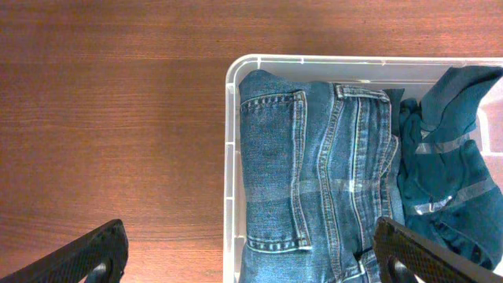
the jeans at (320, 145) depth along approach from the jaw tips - 6.6 in
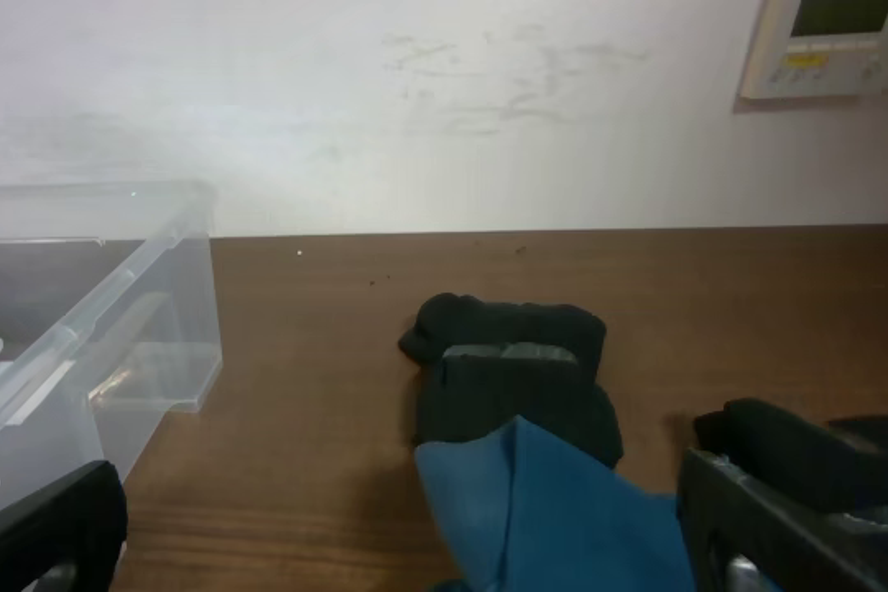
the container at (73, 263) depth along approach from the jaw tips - 12.2 in
